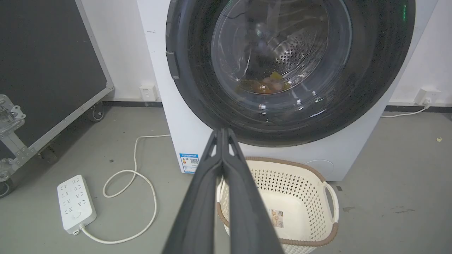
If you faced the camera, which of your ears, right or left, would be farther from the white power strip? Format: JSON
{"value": "left"}

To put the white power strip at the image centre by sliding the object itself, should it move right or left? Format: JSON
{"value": "right"}

